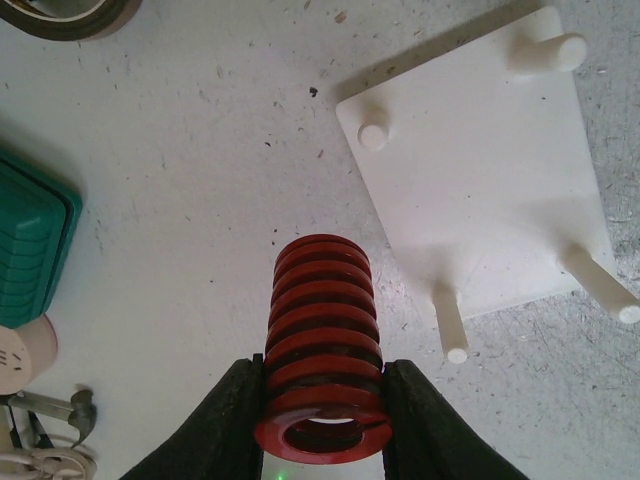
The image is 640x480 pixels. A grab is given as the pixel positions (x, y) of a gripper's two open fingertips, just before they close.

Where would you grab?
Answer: [[543, 11], [544, 98]]

